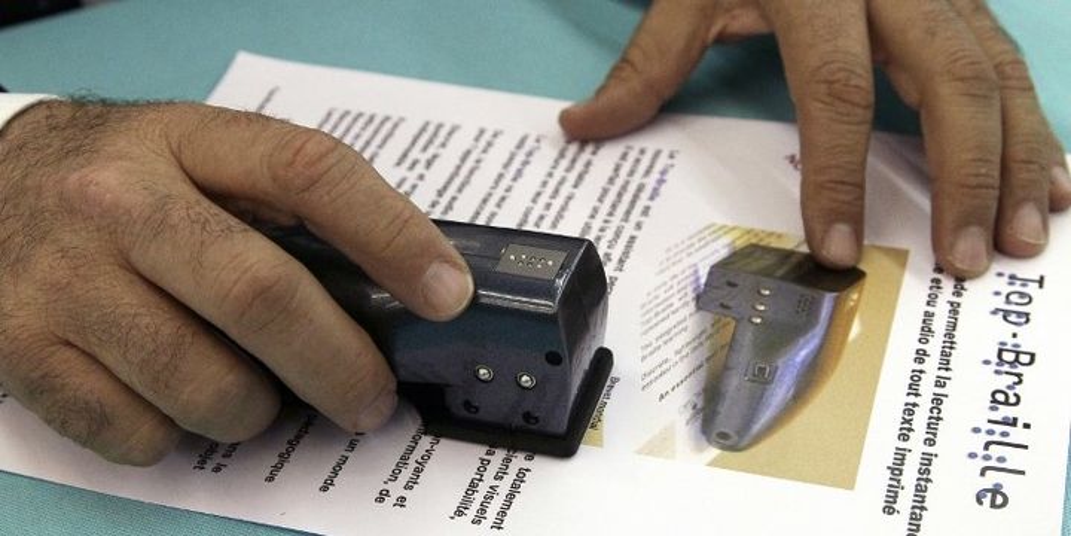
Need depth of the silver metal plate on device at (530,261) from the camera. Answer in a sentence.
The silver metal plate on device at (530,261) lies at roughly 20.5 inches from the camera.

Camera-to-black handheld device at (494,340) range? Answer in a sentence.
Seen from the camera, the black handheld device at (494,340) lies at a depth of 20.6 inches.

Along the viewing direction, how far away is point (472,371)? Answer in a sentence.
The distance between the lens and point (472,371) is 21.1 inches.

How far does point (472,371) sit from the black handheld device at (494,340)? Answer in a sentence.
The black handheld device at (494,340) and point (472,371) are 0.6 inches apart.

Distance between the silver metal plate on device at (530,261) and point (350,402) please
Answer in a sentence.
Going straight from the silver metal plate on device at (530,261) to point (350,402) covers 2.6 inches.

